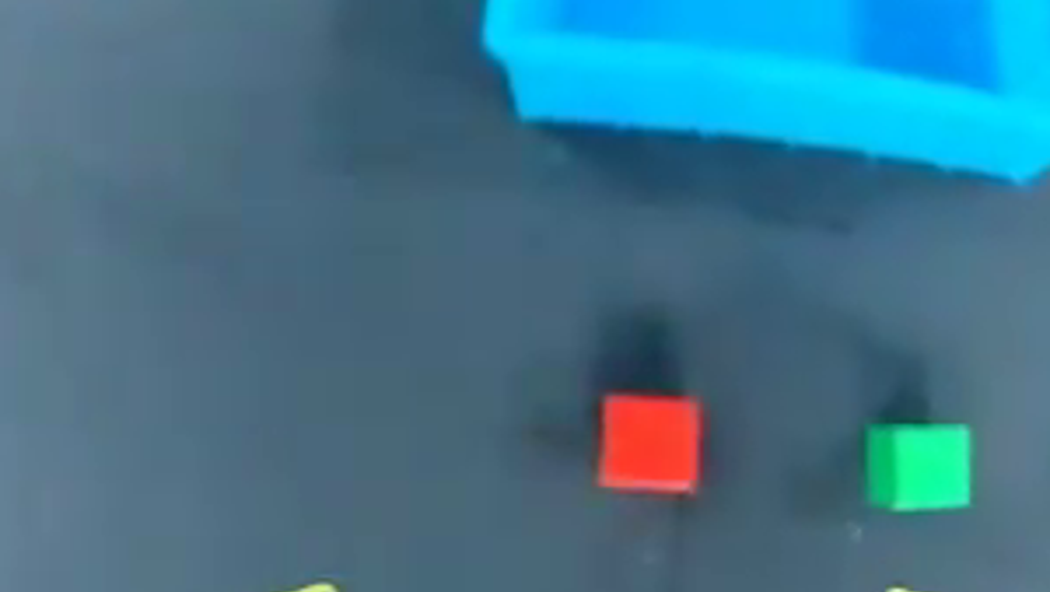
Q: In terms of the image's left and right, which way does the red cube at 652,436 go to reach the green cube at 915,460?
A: Right
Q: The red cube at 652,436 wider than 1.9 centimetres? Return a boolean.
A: True
